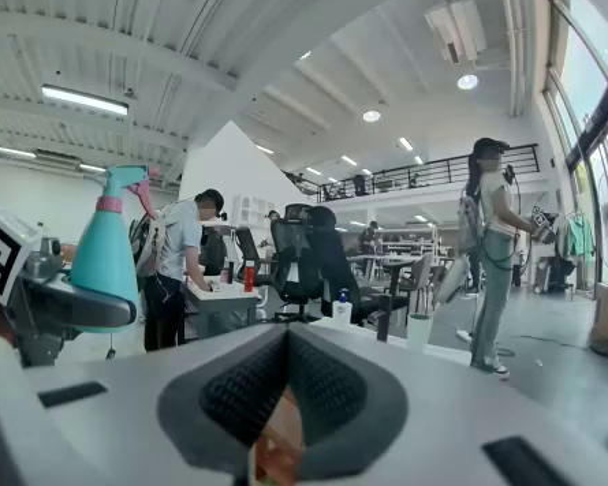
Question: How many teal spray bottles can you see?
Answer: Just one.

Question: How far is the bottle near column 105, row 247 away from the point at column 424, row 331? Answer in feet. Use a full sentence.
Answer: A string stretched from the bottle near column 105, row 247 to the point at column 424, row 331 would measure 2.5 ft.

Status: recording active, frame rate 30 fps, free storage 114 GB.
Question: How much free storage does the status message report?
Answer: The status message reports 114 GB of free storage.

Question: Tell me the distance from the viewpoint to the bottle near column 105, row 247. Answer in feet. Use a full sentence.
Answer: Seen from the camera, the bottle near column 105, row 247 lies at a depth of 0.5 ft.

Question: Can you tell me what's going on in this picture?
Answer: A gripper's camera looks out over a bright, high-ceilinged workspace where people wearing backpacks stand among desks and office chairs, with a teal spray bottle held up at the left.

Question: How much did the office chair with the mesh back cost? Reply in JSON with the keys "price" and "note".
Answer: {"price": null, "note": "The photo doesn't show what the chair cost."}

